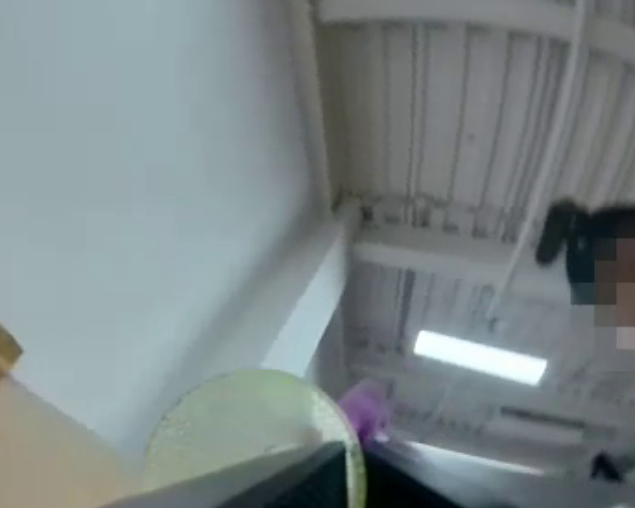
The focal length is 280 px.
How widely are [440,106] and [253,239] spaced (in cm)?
140.0

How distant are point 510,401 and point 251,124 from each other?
3.890m

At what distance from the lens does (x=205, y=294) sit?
1.141m

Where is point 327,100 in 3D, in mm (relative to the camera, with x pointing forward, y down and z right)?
(1632, -930, 51)

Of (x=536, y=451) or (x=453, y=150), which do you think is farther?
(x=536, y=451)

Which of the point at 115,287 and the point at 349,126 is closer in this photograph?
the point at 115,287

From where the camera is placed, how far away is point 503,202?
1775mm

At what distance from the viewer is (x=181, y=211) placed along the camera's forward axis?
989 millimetres

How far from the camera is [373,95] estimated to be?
5.709 ft

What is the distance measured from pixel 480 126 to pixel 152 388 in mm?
2219

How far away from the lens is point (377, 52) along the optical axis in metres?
1.571

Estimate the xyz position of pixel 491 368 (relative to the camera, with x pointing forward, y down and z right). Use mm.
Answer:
(1983, 938, 1495)

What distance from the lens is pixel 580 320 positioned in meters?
1.919

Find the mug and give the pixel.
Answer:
(222, 418)

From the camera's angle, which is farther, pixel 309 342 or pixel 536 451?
pixel 536 451

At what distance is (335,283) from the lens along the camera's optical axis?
6.211 ft

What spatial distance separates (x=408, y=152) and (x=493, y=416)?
3.544 meters

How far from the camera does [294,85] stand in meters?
1.502
